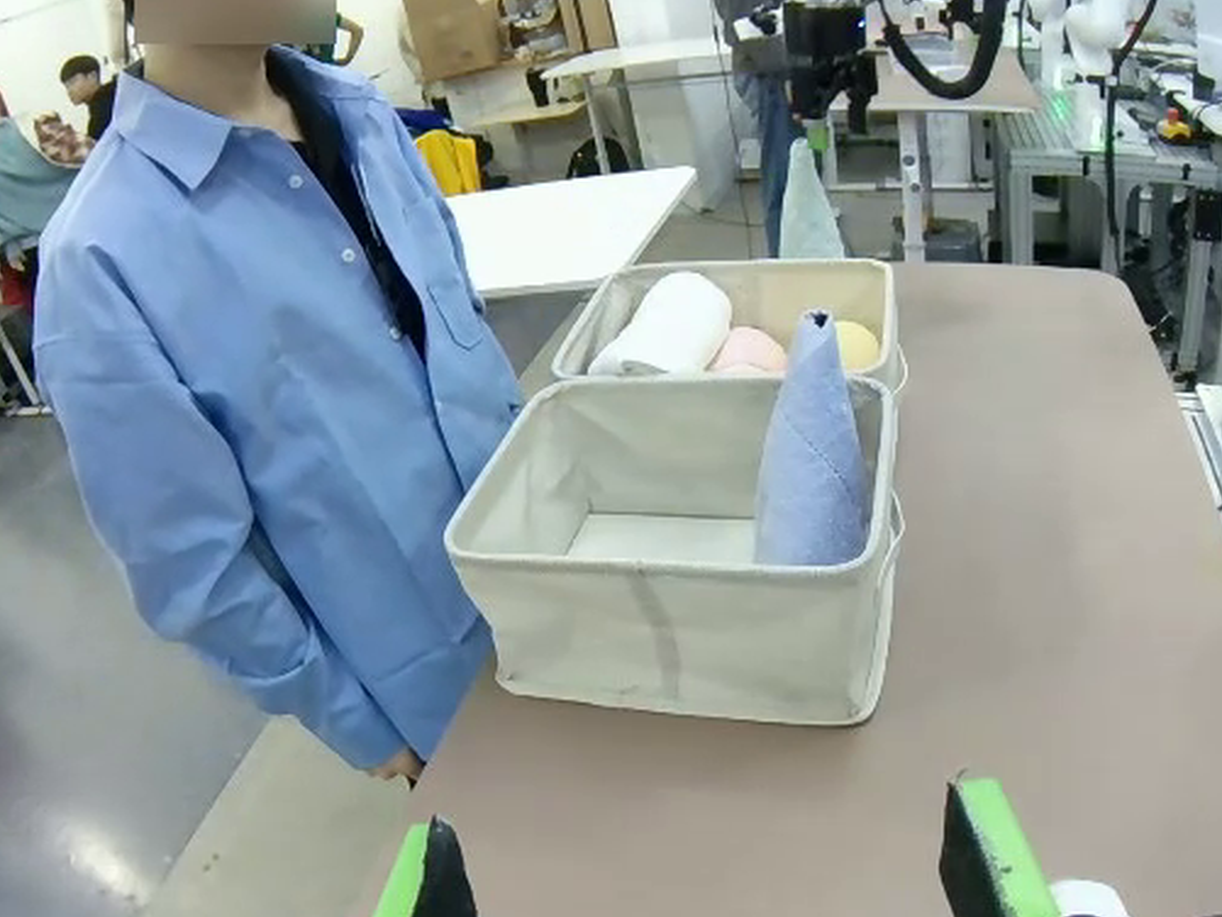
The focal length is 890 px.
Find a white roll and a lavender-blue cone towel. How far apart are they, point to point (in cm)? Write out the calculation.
White roll: at (662, 328), depth: about 76.6 cm
Lavender-blue cone towel: at (813, 449), depth: about 57.8 cm
Offset in the image plane: about 16.2 cm
Depth offset = 76.6 - 57.8 = 18.8 cm
Distance = sqrt(offset in the image plane^2 + depth offset^2) = sqrt(16.2^2 + 18.8^2) = 24.8 cm
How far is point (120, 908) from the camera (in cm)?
159.7
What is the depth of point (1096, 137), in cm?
169.9
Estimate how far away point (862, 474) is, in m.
0.592
